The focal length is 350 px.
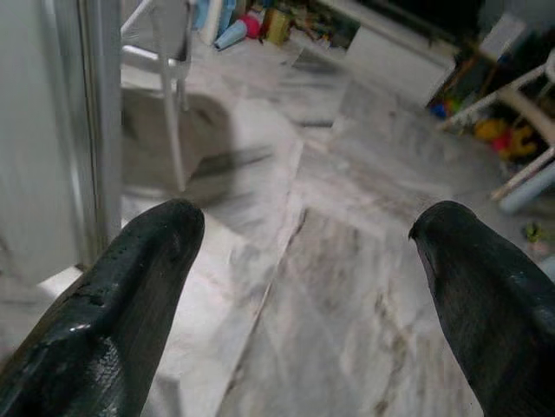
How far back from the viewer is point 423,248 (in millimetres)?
100

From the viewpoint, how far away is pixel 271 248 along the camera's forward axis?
3.406 ft

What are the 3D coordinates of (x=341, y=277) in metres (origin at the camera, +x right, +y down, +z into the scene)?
(0.192, 0.220, 1.062)

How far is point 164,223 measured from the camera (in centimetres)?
8.0

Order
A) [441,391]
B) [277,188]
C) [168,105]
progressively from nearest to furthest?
1. [168,105]
2. [441,391]
3. [277,188]

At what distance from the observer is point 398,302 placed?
1.087 meters

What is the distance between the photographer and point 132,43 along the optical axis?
0.687m

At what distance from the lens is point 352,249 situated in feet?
3.789

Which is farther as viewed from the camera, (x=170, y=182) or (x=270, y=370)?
(x=170, y=182)

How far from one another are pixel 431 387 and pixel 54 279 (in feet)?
3.221

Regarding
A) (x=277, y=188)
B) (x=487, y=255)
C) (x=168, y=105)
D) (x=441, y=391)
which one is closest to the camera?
(x=487, y=255)

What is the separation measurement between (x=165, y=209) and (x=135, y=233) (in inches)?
0.57

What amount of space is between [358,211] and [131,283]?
1.267 metres

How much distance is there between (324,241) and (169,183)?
1.682 feet

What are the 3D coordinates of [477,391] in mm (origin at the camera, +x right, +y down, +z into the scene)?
(43, 40, 76)

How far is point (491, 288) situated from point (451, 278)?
14mm

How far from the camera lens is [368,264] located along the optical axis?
3.732 feet

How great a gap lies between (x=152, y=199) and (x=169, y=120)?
258mm

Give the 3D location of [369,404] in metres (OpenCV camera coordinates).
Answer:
(0.226, 0.489, 0.859)

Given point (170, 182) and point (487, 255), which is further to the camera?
point (170, 182)

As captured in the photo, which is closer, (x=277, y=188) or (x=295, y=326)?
(x=295, y=326)

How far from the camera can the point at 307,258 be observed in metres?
1.061

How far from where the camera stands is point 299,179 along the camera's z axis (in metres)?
1.282
